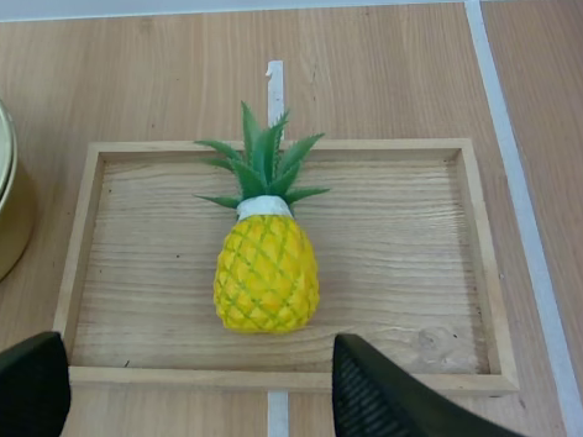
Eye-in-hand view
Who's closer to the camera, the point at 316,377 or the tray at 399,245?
point at 316,377
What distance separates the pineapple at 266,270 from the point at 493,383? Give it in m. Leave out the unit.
0.136
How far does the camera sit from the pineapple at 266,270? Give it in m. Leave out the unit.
0.241
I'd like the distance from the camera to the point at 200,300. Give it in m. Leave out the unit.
0.293
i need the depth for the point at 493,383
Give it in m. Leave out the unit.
0.260
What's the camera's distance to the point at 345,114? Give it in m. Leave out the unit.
0.363
